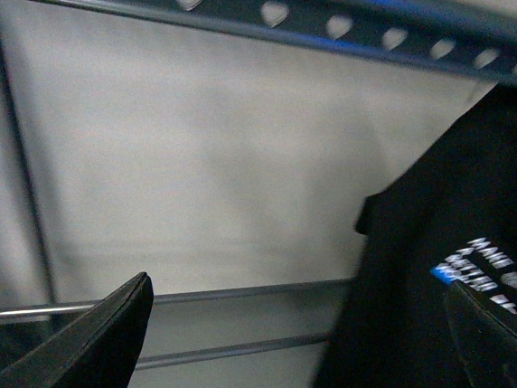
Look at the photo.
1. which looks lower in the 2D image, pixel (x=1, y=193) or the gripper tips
the gripper tips
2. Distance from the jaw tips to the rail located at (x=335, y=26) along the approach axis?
24.1 centimeters
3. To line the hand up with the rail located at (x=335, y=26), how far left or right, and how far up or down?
right by 4.8 centimeters, up by 5.9 centimeters
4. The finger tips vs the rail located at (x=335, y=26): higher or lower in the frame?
lower
